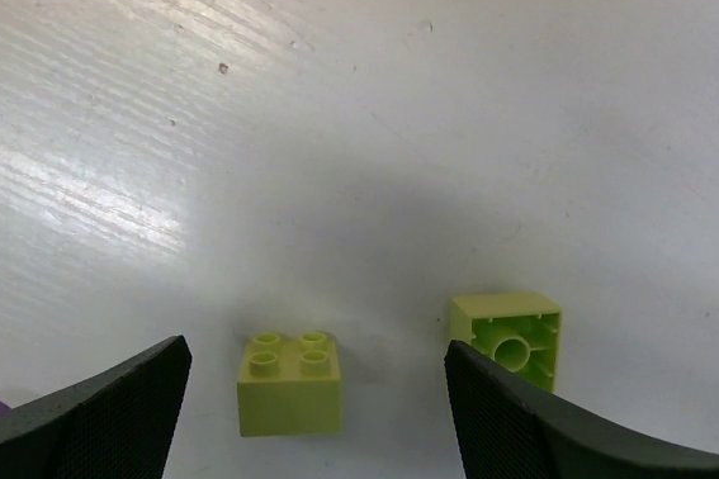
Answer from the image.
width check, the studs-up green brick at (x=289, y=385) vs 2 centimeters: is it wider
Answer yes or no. Yes
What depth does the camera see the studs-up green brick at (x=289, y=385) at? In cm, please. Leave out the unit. 15.2
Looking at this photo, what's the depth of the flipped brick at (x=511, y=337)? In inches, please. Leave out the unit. 6.2
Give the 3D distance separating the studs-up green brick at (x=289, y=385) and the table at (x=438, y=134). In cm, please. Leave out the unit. 9.3
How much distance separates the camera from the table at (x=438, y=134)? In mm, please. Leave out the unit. 160
